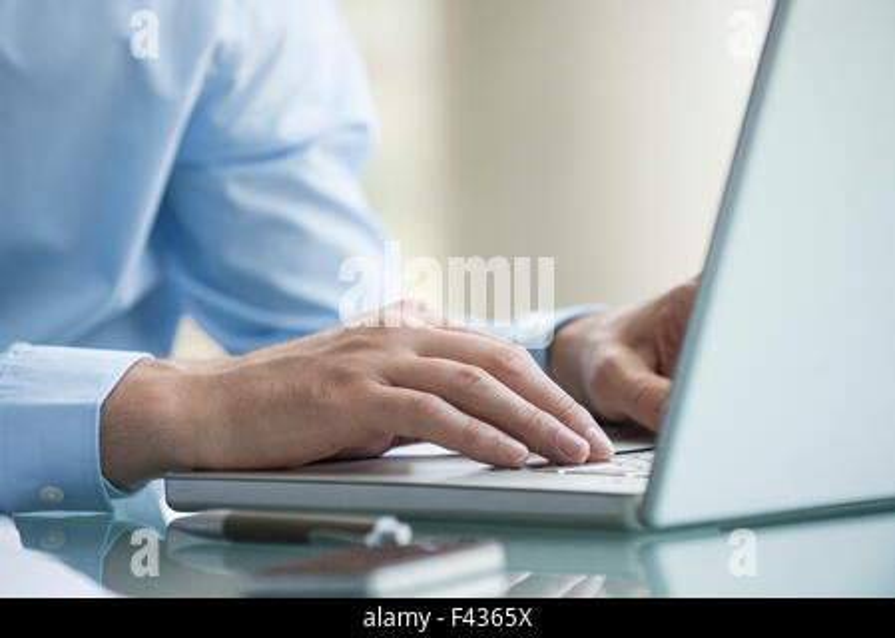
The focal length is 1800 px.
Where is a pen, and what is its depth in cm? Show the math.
Pixel: (294, 527)
Endpoints: (170, 525), (411, 531)
Size in the image = sqrt((411 - 170)^2 + (531 - 525)^2) = 241 px
True size ≈ 10.5 cm
Depth = focal length * true size / size in the image = 1800 * 10.5 / 241 = 78.4 cm
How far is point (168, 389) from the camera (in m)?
0.96
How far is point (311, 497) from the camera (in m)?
0.84
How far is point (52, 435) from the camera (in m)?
0.96
